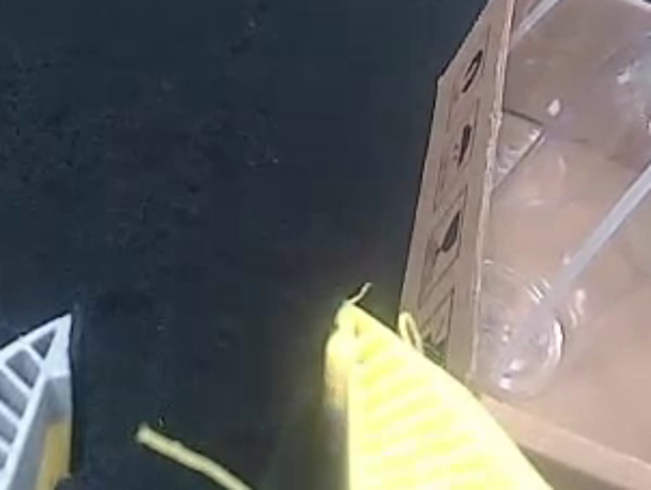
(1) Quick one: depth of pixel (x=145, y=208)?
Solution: ~24.4 cm
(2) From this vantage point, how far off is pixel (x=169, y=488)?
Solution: ~20.7 cm
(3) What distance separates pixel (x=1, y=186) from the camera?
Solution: ~23.2 cm
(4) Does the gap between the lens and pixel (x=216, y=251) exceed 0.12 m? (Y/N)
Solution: Y
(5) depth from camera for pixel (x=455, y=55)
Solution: ~29.2 cm
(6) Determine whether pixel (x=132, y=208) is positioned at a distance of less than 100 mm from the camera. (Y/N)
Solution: N
